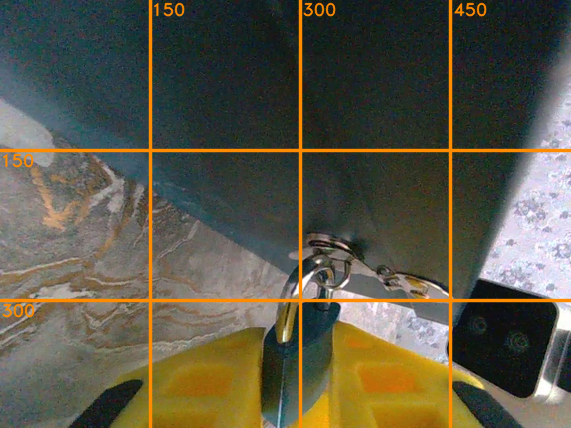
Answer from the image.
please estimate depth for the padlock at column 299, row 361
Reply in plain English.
Measured from the camera, the padlock at column 299, row 361 is 7.6 cm away.
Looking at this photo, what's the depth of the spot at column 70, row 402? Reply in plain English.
The spot at column 70, row 402 is at a depth of 8.0 cm.
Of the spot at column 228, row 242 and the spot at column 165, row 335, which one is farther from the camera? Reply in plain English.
Comparing how far the spot at column 165, row 335 and the spot at column 228, row 242 are from the camera, the farther is the spot at column 228, row 242.
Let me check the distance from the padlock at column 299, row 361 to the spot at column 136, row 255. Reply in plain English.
The real-world distance between the padlock at column 299, row 361 and the spot at column 136, row 255 is approximately 4.8 cm.
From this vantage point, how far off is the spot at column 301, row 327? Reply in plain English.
From where the picture was taken, the spot at column 301, row 327 is about 8.3 cm away.
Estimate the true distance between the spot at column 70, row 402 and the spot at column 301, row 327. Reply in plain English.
A straight line from the spot at column 70, row 402 to the spot at column 301, row 327 would be 5.6 cm long.
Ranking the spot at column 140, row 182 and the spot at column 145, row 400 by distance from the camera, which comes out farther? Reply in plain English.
Ranking the spot at column 140, row 182 and the spot at column 145, row 400 by depth, the farther comes out as the spot at column 140, row 182.
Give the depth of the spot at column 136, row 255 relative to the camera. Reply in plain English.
The spot at column 136, row 255 appears at a camera distance of 9.0 cm.
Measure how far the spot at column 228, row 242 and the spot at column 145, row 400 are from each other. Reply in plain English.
A straight line from the spot at column 228, row 242 to the spot at column 145, row 400 would be 7.1 cm long.
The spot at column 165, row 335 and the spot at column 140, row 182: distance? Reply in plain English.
The 3D distance between the spot at column 165, row 335 and the spot at column 140, row 182 comes to 4.8 cm.
